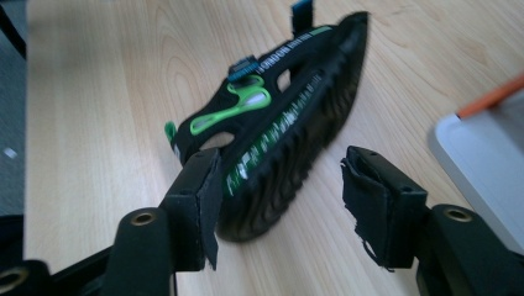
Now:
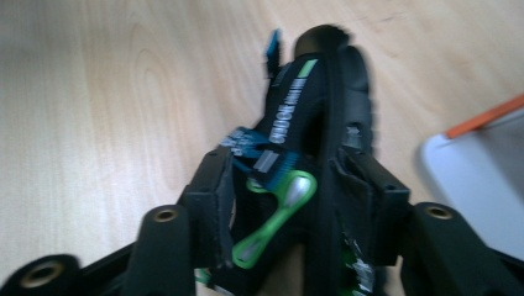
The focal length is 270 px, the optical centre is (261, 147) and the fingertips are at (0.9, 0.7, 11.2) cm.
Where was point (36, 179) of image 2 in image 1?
[90, 168]
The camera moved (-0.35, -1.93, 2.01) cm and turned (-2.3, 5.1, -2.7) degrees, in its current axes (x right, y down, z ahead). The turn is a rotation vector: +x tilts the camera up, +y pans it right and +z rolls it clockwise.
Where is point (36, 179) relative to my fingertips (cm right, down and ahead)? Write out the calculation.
Same point in image 1: (90, 168)
Lens distortion: small
With the camera's turn undone = (90, 168) rotated by (2.3, -5.1, 2.7) degrees = (54, 149)
Disparity in y = 149 - 179 = -30 px
Pixels from centre = 149 - 147 = 2 px
Depth = (focal length * move down - pixels from centre * move ahead) / disparity = (270 * (-1.93) - 2 * 2.01) / (-30) = (-521.1 - 4.02) / (-30) = -525.12 / (-30) = 17.5 cm
Right of the camera ~ -14.8 cm
Down from the camera ~ 2.1 cm
Offset = (right, down, depth) - fingertips = (-14.8, 2.1, 17.5) - (0.9, 0.7, 11.2) = (-15.7, 1.4, 6.3) cm
Between the fingers? no
